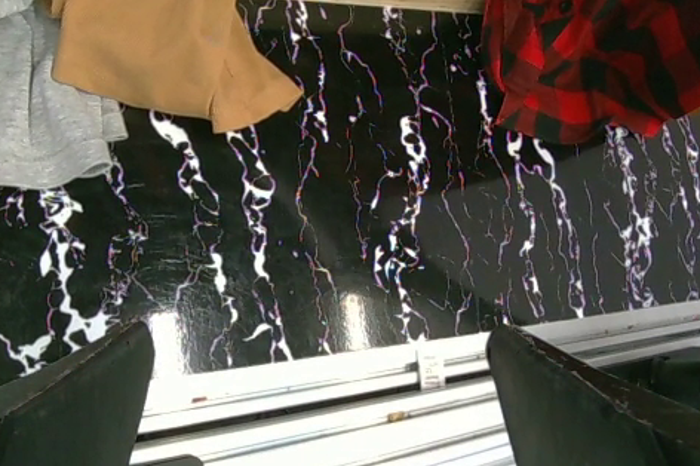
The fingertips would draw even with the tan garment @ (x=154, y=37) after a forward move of 26.7 cm.
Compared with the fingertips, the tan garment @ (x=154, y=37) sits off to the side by 11.4 cm to the left.
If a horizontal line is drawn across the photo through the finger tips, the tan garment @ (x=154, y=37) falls above it.
